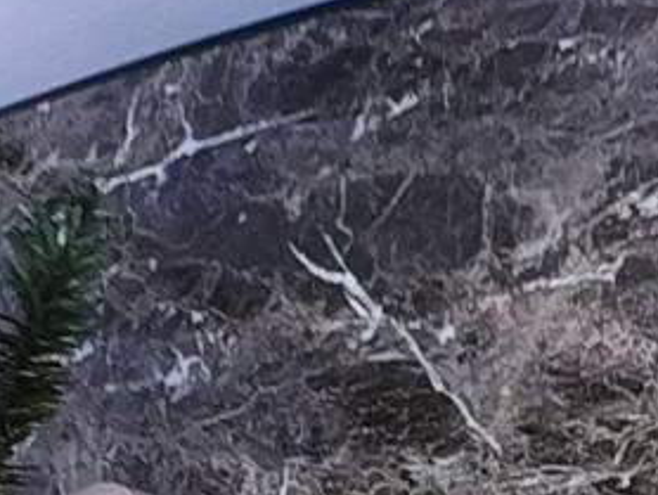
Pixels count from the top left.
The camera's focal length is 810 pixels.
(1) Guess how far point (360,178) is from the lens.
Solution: roughly 43.4 cm
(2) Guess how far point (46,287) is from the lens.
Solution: roughly 24.3 cm
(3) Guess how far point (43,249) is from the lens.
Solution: roughly 24.3 cm
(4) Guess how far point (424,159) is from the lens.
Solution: roughly 41.6 cm
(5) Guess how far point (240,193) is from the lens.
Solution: roughly 48.1 cm
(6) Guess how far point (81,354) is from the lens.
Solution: roughly 49.7 cm
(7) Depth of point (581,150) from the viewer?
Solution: roughly 36.7 cm
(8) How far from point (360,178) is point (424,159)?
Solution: roughly 3.8 cm
